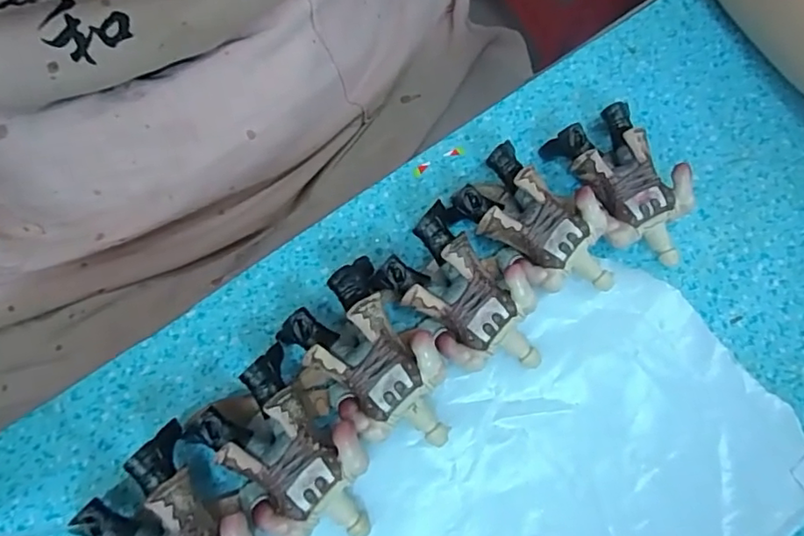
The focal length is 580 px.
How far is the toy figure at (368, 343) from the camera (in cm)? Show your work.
Opposite edges: (340, 269), (441, 445)
Actual span ~ 6.5 cm
Span in pixels = sqrt((441 - 340)**2 + (445 - 269)**2) = 203 px
Distance = focal length * actual span / span in pixels = 580 * 6.5 / 203 = 18.6 cm
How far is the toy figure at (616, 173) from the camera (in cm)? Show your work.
Opposite edges: (551, 138), (678, 263)
Actual span ~ 6.5 cm
Span in pixels = sqrt((678 - 551)**2 + (263 - 138)**2) = 178 px
Distance = focal length * actual span / span in pixels = 580 * 6.5 / 178 = 21.2 cm
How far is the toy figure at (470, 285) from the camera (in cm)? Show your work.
Opposite edges: (393, 256), (531, 366)
Actual span ~ 5.9 cm
Span in pixels = sqrt((531 - 393)**2 + (366 - 256)**2) = 176 px
Distance = focal length * actual span / span in pixels = 580 * 5.9 / 176 = 19.4 cm
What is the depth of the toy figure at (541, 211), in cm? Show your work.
Opposite edges: (487, 162), (612, 284)
Actual span ~ 6.2 cm
Span in pixels = sqrt((612 - 487)**2 + (284 - 162)**2) = 175 px
Distance = focal length * actual span / span in pixels = 580 * 6.2 / 175 = 20.5 cm
